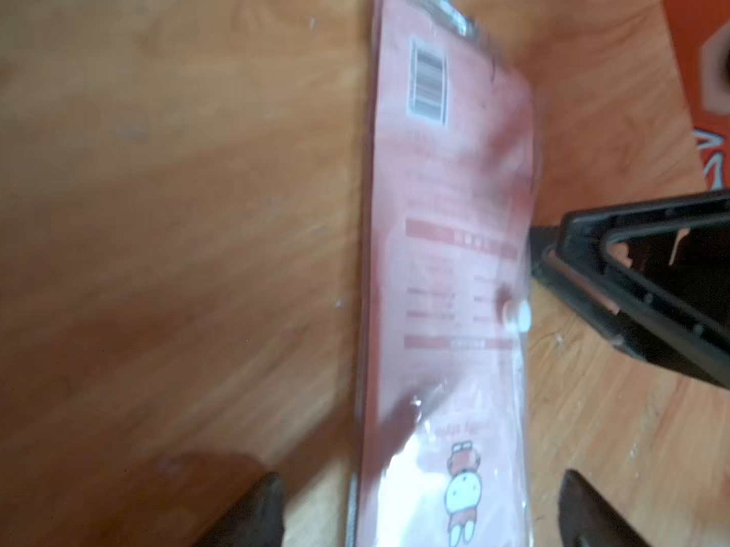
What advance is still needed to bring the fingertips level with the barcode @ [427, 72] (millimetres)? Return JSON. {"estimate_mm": 89}
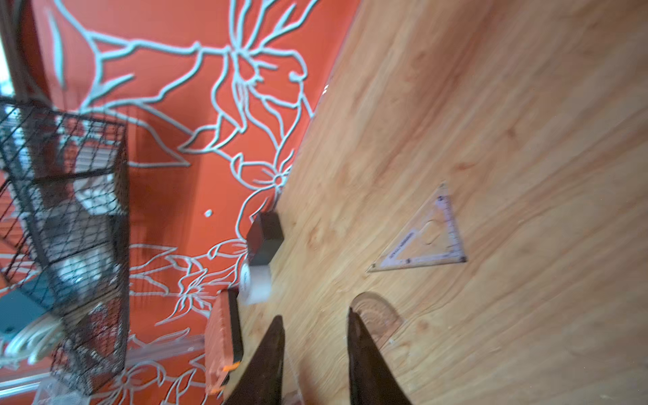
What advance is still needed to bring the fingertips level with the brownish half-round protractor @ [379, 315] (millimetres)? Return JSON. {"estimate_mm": 114}
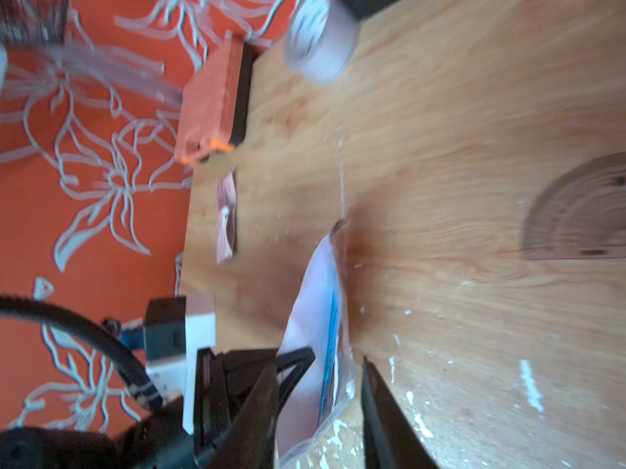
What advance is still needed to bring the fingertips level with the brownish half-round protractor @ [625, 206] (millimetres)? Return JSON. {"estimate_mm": 80}
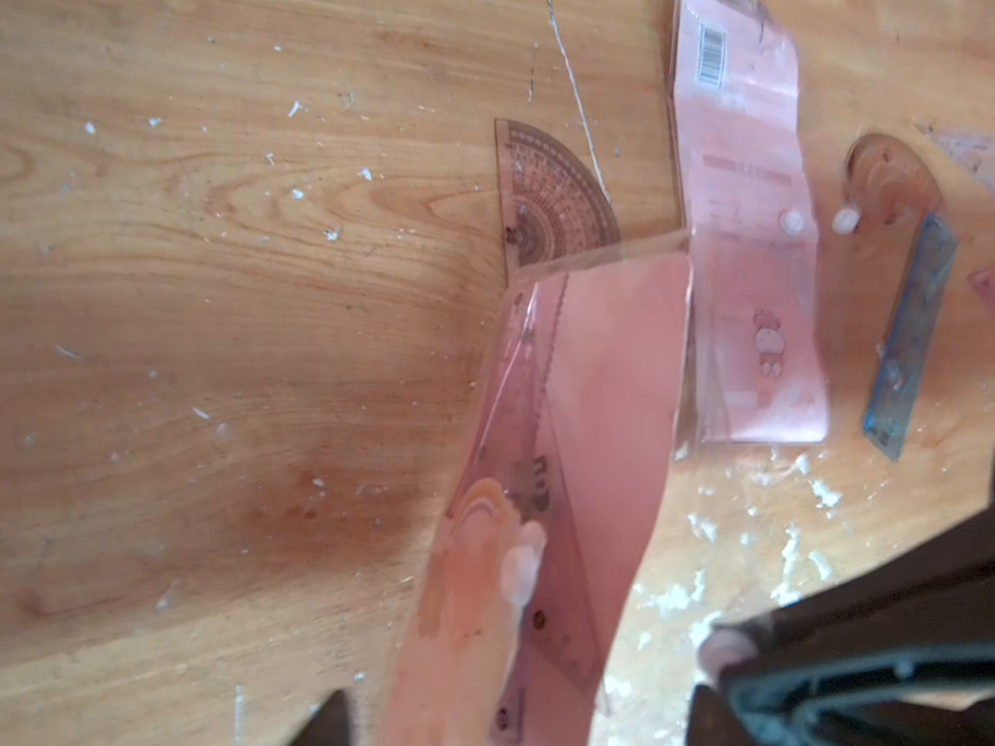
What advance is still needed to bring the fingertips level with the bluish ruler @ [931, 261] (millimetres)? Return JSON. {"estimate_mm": 273}
